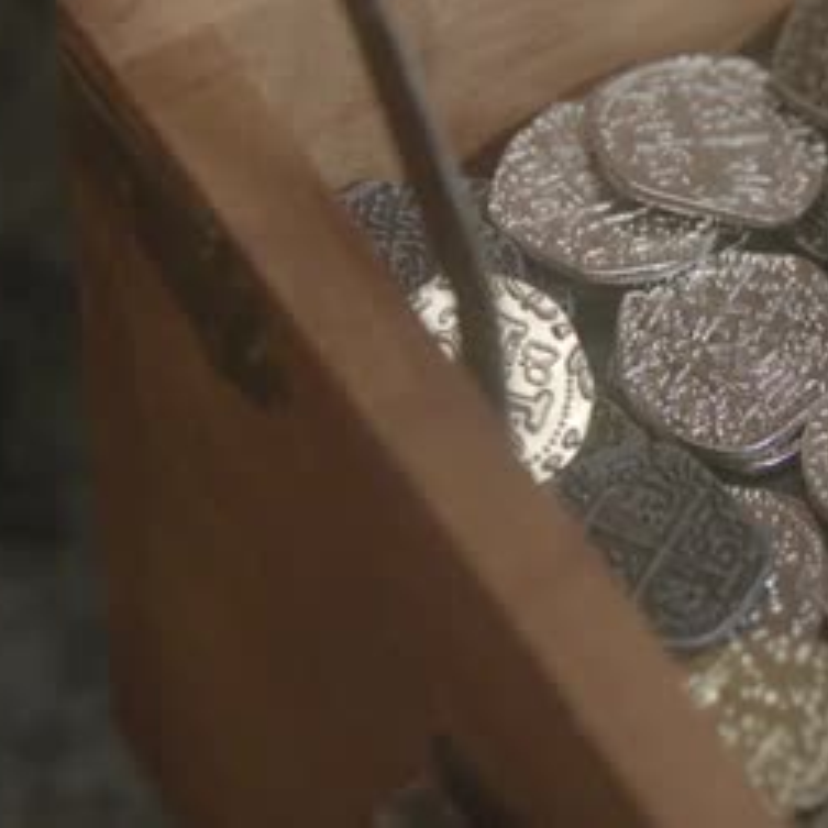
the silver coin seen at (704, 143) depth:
23.0 in
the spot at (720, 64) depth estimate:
23.4 in
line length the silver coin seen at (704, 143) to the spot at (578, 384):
1.6 in
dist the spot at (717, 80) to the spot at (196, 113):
3.4 in
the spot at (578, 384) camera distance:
22.3 in
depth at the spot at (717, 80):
23.3 in
